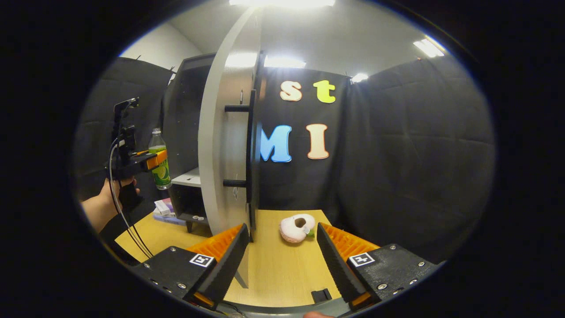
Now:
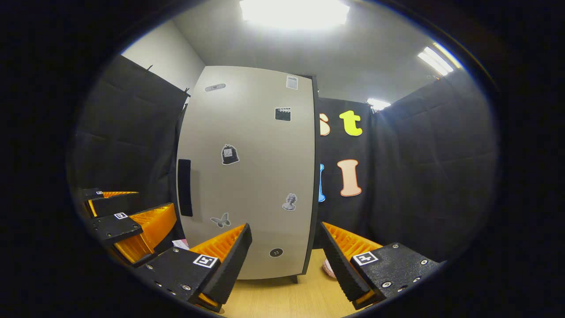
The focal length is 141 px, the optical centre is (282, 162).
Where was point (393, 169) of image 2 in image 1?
[362, 137]
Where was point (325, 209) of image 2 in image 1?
[292, 170]
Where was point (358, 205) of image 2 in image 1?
[325, 169]
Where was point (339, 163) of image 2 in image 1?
[308, 126]
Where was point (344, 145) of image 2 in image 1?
[315, 110]
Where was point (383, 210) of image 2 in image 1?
[350, 176]
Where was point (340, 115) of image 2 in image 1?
[314, 84]
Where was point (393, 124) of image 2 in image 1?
[367, 95]
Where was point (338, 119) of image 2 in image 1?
[312, 87]
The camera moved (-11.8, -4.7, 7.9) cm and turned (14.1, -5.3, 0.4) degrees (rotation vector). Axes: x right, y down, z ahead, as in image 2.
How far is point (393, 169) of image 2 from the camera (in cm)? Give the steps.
In image 1: (362, 137)
Lens distortion: too large to triangulate
Depth by eye: about 73.1 cm
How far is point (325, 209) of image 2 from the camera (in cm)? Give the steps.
In image 1: (292, 170)
Lens distortion: too large to triangulate
Depth by eye: about 80.1 cm
